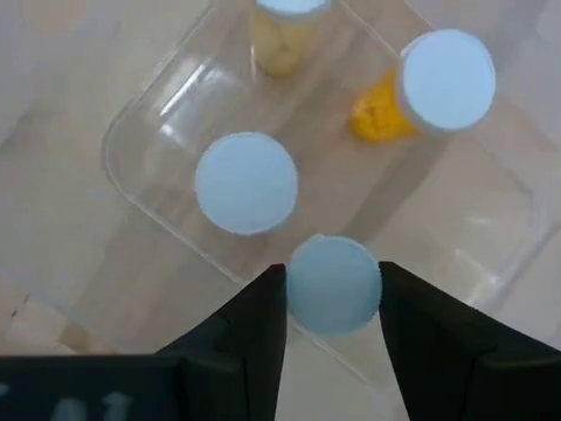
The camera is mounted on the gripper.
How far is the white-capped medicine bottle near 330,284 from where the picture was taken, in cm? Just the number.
9.6
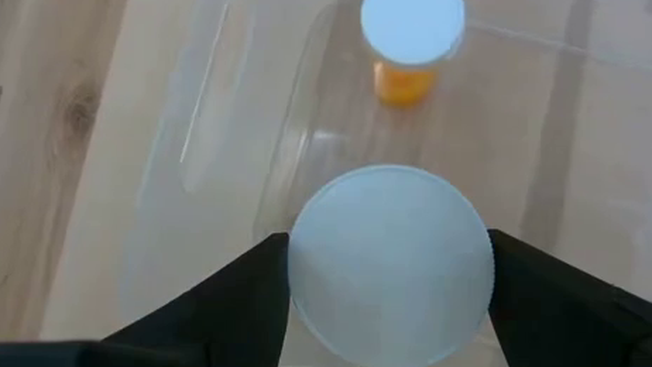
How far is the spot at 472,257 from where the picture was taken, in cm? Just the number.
9.6
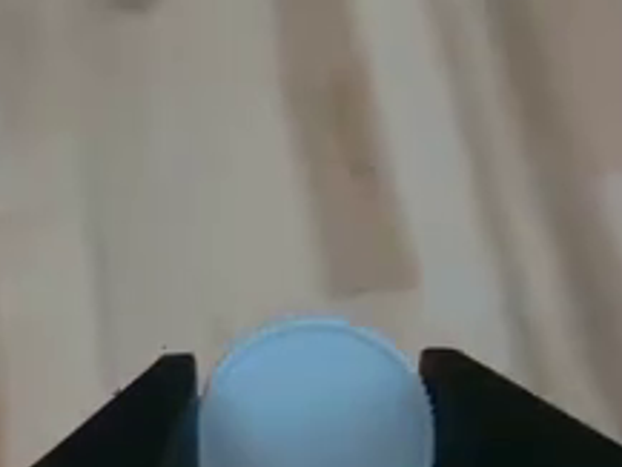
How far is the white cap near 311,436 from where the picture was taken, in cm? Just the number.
9.9
